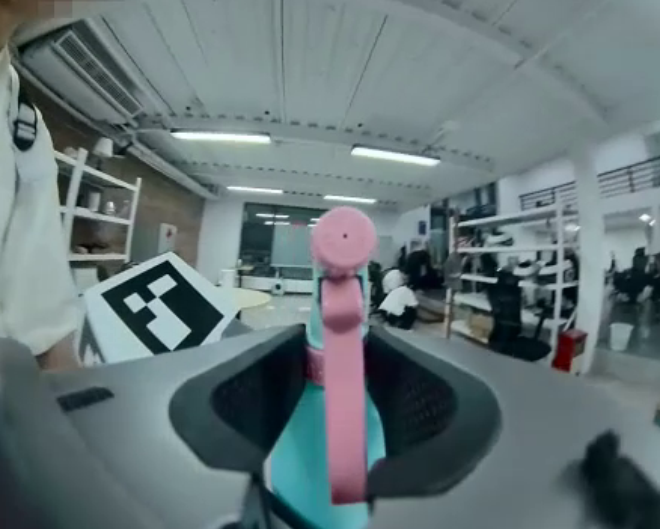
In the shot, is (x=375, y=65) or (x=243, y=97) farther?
(x=243, y=97)

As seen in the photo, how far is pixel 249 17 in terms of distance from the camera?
3.379ft

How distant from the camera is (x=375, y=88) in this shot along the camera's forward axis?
1.834 metres

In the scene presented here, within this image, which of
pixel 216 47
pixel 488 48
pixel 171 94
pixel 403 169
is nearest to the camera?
pixel 488 48

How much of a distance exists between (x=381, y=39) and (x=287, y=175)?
3.802m

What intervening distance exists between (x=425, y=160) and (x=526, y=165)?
2349 mm

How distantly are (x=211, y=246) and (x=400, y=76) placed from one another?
224.37 inches

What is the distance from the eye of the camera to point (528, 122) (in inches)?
75.16

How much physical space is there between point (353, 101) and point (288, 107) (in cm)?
79.3

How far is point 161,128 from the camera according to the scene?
92.33 inches

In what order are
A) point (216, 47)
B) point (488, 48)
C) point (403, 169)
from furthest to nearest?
point (403, 169)
point (216, 47)
point (488, 48)

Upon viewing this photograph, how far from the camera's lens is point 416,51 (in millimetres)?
1289

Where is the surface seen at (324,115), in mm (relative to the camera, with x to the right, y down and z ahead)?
(-77, -1829, 2419)

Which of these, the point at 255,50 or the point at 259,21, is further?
the point at 255,50

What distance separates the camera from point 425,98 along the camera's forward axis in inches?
74.95

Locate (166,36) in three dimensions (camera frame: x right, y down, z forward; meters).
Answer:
(-1.452, -1.833, 1.087)

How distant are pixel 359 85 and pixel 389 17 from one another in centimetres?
83.5

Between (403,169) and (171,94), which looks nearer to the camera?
(171,94)

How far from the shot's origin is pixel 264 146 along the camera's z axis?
3.374 m

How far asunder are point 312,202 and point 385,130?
11.116 ft

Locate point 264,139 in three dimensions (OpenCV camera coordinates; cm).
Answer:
(-78.3, -142.7, 232.9)

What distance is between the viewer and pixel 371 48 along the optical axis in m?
1.327

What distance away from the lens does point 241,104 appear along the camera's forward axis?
7.243 feet
